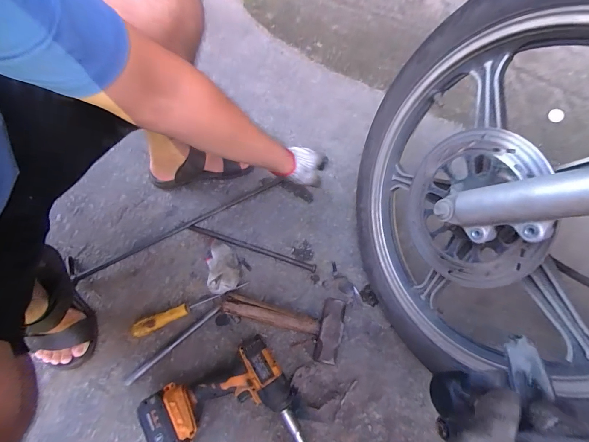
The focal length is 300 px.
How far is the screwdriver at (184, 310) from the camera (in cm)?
62.7
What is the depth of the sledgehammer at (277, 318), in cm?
61.0
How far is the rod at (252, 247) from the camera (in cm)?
70.2
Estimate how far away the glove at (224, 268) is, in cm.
65.6
